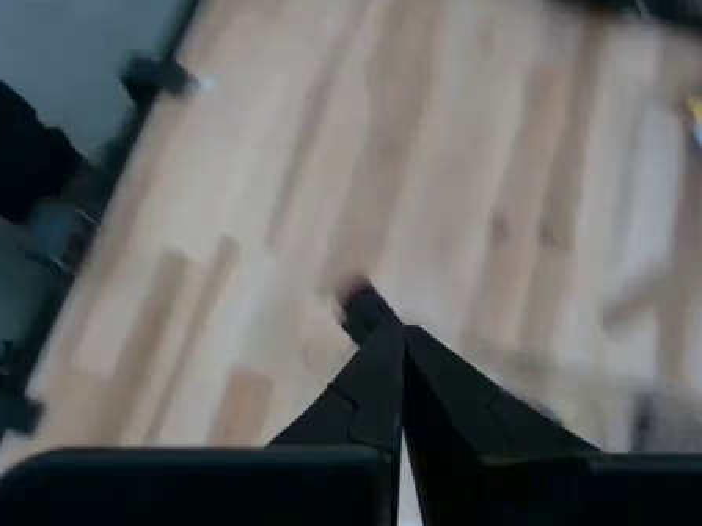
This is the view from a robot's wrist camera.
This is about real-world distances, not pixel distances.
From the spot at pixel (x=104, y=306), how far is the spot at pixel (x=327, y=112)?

0.258 m

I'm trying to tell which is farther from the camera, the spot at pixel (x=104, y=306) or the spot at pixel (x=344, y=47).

the spot at pixel (x=344, y=47)

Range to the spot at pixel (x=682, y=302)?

0.476 m

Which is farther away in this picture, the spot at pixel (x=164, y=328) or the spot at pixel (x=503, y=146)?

the spot at pixel (x=503, y=146)

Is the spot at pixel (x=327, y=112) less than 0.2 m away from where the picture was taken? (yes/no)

no

